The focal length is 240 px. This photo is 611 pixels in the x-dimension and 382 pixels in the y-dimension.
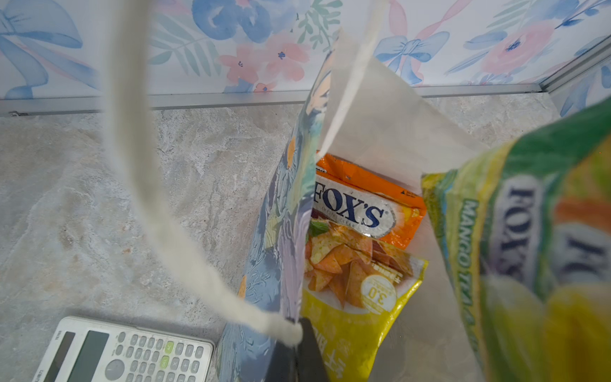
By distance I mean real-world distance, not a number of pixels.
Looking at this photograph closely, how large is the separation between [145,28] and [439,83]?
0.576 m

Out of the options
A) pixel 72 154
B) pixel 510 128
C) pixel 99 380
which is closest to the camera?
pixel 99 380

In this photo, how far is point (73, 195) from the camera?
305 millimetres

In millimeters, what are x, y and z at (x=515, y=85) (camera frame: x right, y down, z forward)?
(524, -245, 609)

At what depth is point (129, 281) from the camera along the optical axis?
0.956ft

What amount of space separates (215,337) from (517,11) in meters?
0.680

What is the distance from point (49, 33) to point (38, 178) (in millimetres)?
168

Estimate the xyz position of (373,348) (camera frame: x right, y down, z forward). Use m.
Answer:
(0.041, 0.089, 0.144)

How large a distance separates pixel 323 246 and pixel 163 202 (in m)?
0.268

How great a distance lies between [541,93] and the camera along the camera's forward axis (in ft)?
2.049

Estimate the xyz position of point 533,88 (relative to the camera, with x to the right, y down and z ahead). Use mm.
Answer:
(587, -246, 628)

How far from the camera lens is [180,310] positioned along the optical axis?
29.5cm

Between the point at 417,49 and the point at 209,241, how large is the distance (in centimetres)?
47.7

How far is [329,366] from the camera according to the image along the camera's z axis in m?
0.142

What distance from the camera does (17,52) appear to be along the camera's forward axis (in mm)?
286

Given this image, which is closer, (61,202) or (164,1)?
(164,1)

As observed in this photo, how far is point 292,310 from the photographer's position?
0.285 feet

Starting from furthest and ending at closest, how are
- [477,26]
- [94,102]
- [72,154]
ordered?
[477,26]
[94,102]
[72,154]

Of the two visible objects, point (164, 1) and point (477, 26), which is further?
point (477, 26)

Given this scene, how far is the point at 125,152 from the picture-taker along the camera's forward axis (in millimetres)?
331

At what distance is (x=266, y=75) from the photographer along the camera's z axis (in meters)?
0.415

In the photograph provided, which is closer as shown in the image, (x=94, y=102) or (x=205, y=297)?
(x=205, y=297)

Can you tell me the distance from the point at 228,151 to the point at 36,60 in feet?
0.847
